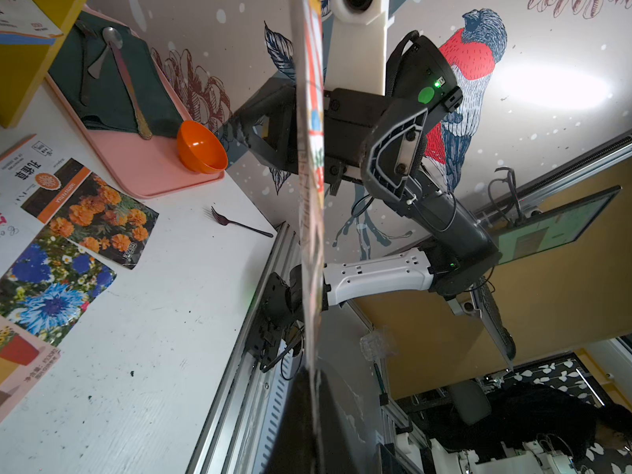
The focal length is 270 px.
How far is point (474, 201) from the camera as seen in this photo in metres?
0.73

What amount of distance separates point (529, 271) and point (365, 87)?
0.93 metres

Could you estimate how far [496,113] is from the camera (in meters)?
0.62

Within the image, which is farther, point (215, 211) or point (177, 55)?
point (177, 55)

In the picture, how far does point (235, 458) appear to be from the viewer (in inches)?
14.53

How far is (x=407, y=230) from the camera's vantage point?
80.0cm

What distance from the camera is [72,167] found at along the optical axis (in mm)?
359

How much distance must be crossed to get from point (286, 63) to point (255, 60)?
0.07m

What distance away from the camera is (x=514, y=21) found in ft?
1.76

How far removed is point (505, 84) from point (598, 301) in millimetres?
765

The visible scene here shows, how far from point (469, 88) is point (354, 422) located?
30.19 inches

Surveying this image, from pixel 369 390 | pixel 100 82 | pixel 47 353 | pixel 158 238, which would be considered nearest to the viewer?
pixel 47 353

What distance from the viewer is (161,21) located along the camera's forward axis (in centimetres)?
59.3

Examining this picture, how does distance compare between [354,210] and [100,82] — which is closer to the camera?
[100,82]

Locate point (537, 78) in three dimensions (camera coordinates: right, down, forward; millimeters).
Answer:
(479, -323, 579)

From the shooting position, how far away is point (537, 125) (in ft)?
2.05

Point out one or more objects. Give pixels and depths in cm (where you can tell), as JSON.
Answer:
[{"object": "dark green cloth", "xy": [113, 91], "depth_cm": 47.3}, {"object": "dark fork", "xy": [239, 223], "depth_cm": 61.4}, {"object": "orange bowl", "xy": [200, 147]}]

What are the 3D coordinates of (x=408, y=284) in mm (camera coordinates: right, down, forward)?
(162, 78, 474)
